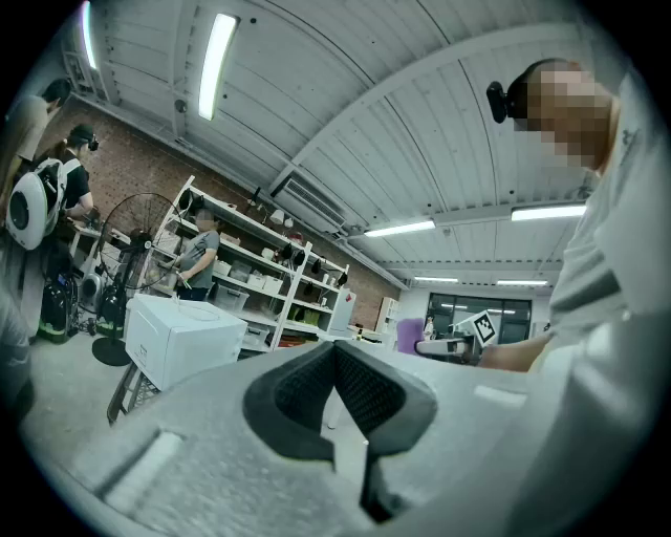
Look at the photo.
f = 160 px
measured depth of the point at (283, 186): 229 cm
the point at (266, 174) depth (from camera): 239 cm
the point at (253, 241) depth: 247 cm
